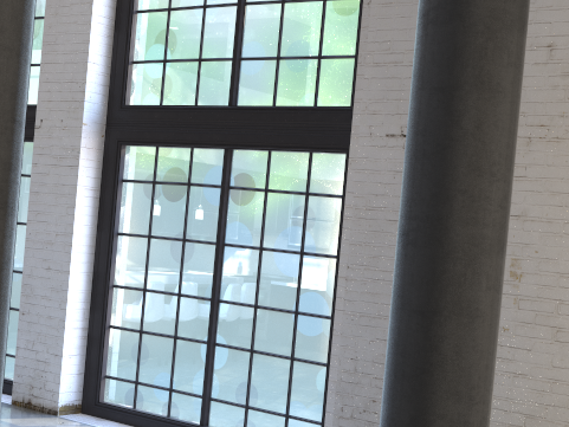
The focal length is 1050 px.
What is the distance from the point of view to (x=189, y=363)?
26.0ft

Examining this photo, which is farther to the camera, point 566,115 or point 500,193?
point 566,115

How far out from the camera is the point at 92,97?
8.34 metres

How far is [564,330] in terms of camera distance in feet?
19.6

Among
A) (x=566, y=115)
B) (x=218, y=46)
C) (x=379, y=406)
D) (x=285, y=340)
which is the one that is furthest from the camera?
(x=218, y=46)

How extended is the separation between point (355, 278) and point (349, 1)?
1.96 meters

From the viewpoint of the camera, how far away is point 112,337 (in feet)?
27.5

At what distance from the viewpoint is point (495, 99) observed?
4.90m

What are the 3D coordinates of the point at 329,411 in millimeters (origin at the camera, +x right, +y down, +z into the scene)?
(293, 1289, 6818)

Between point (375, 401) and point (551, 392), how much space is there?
115 centimetres

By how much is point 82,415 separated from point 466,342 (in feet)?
14.5

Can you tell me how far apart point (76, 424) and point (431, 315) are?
158 inches

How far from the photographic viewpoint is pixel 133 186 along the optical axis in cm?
836

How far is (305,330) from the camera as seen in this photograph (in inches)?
289

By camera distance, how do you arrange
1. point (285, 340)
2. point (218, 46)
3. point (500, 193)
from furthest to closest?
point (218, 46), point (285, 340), point (500, 193)

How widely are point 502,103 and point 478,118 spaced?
143 mm

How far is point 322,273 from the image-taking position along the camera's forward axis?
730 centimetres

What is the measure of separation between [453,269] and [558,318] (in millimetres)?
1414

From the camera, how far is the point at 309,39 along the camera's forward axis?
748 centimetres

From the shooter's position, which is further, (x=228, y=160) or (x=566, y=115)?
(x=228, y=160)

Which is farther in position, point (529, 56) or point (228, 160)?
point (228, 160)

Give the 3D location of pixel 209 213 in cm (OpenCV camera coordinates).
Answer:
(-56, 0, 789)

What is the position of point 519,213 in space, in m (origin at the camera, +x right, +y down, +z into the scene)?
(1.37, 0.00, 6.18)
